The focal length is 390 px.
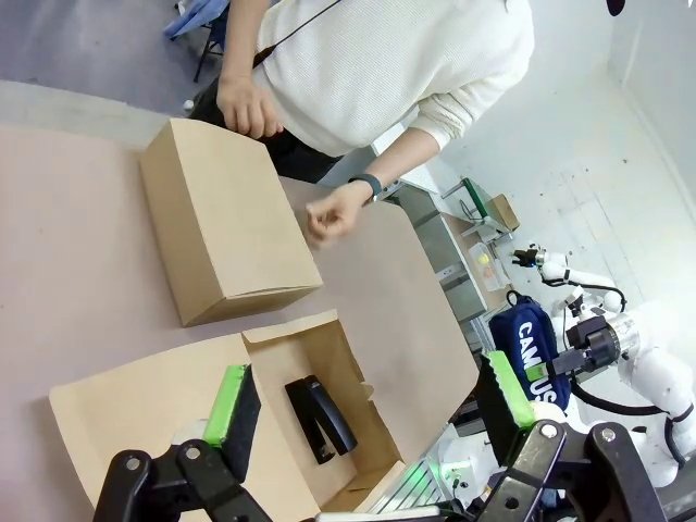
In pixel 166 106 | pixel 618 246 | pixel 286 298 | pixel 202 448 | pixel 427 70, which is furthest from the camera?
pixel 618 246

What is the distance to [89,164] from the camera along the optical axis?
40.6cm

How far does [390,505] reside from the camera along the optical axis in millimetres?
756

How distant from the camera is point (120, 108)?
57.35 inches

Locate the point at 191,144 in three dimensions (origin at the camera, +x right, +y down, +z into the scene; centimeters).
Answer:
(-19.1, -15.0, 44.2)

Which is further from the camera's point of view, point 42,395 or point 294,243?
point 294,243

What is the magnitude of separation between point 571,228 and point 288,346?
3.194 meters

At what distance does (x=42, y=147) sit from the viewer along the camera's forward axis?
35.5cm

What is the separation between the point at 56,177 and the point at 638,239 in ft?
11.871

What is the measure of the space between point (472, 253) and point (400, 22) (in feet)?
5.701

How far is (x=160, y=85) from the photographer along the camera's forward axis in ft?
5.754

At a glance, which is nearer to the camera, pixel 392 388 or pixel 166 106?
pixel 392 388

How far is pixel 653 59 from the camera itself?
2056 mm

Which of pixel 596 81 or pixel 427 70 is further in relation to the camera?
pixel 596 81

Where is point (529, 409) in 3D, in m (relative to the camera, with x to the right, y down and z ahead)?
(0.052, 0.041, 0.101)

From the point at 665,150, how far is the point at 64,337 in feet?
12.814

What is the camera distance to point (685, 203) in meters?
2.423

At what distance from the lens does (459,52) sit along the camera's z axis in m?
0.615

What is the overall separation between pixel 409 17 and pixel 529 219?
3008 mm

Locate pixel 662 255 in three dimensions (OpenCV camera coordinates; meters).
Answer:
(2.625, -0.098, 2.546)

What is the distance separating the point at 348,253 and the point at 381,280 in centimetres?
11.2

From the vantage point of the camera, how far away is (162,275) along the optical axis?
43.5 centimetres

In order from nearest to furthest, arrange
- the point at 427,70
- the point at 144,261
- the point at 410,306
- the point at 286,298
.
1. the point at 144,261
2. the point at 286,298
3. the point at 427,70
4. the point at 410,306
